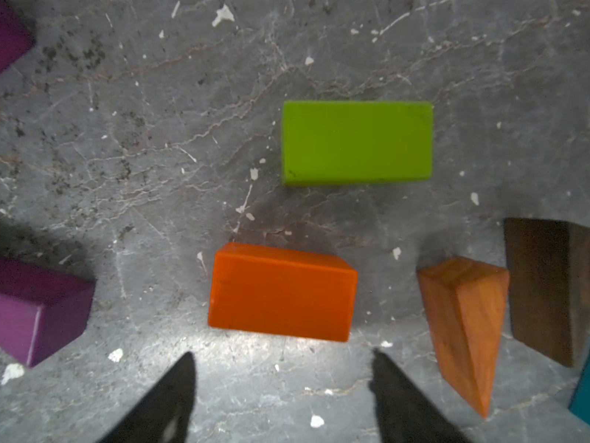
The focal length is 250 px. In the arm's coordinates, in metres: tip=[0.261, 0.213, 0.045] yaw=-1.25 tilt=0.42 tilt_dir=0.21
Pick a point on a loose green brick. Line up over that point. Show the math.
Loose green brick: at (357, 142)
Going straight down, the gripper lands at: (287, 321)
Offset right in the picture ~ 0.026 m
Offset up in the picture ~ 0.081 m
Picture right, in the arm's axes = (cos(yaw), sin(yaw)) = (cos(-1.25), sin(-1.25)) = (0.315, -0.949)
Picture up, in the arm's axes = (-sin(yaw), cos(yaw)) = (0.949, 0.315)
Move = offset right * picture right + offset up * picture up = 0.026 * (0.315, -0.949) + 0.081 * (0.949, 0.315) = (0.085, 0.001) m
Goal = tip + move = (0.261, 0.213) + (0.085, 0.001) = (0.346, 0.214) m
Distance to move = sqrt(0.085**2 + 0.001**2) = 0.085 m
Lined up to begin with (within 0.02 m)? 0.085 >= 0.02, so no
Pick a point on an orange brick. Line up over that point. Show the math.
Orange brick: at (280, 292)
Going straight down, the gripper lands at: (287, 321)
Offset right in the picture ~ -0.005 m
Offset up in the picture ~ 0.024 m
Picture right, in the arm's axes = (cos(yaw), sin(yaw)) = (cos(-1.25), sin(-1.25)) = (0.315, -0.949)
Picture up, in the arm's axes = (-sin(yaw), cos(yaw)) = (0.949, 0.315)
Move = offset right * picture right + offset up * picture up = -0.005 * (0.315, -0.949) + 0.024 * (0.949, 0.315) = (0.021, 0.012) m
Goal = tip + move = (0.261, 0.213) + (0.021, 0.012) = (0.282, 0.225) m
Distance to move = sqrt(0.021**2 + 0.012**2) = 0.024 m
Lined up to begin with (within 0.02 m)? 0.024 >= 0.02, so no
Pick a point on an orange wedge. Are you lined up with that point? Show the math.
Orange wedge: at (465, 326)
Going straight down, the gripper lands at: (287, 321)
Offset right in the picture ~ 0.077 m
Offset up in the picture ~ 0.008 m (measured parallel to the ground, though from here the point appears below the landing spot)
Picture right, in the arm's axes = (cos(yaw), sin(yaw)) = (cos(-1.25), sin(-1.25)) = (0.315, -0.949)
Picture up, in the arm's axes = (-sin(yaw), cos(yaw)) = (0.949, 0.315)
Move = offset right * picture right + offset up * picture up = 0.077 * (0.315, -0.949) + 0.008 * (0.949, 0.315) = (0.032, -0.071) m
Goal = tip + move = (0.261, 0.213) + (0.032, -0.071) = (0.293, 0.142) m
Distance to move = sqrt(0.032**2 + (-0.071)**2) = 0.078 m
Lined up (within 0.02 m)? 0.078 >= 0.02, so no
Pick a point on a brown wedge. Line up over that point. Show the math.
Brown wedge: at (552, 287)
Going straight down, the gripper lands at: (287, 321)
Offset right in the picture ~ 0.125 m
Offset up in the picture ~ 0.023 m
Picture right, in the arm's axes = (cos(yaw), sin(yaw)) = (cos(-1.25), sin(-1.25)) = (0.315, -0.949)
Picture up, in the arm's axes = (-sin(yaw), cos(yaw)) = (0.949, 0.315)
Move = offset right * picture right + offset up * picture up = 0.125 * (0.315, -0.949) + 0.023 * (0.949, 0.315) = (0.061, -0.111) m
Goal = tip + move = (0.261, 0.213) + (0.061, -0.111) = (0.322, 0.102) m
Distance to move = sqrt(0.061**2 + (-0.111)**2) = 0.127 m
Lined up to begin with (within 0.02 m)? 0.127 >= 0.02, so no
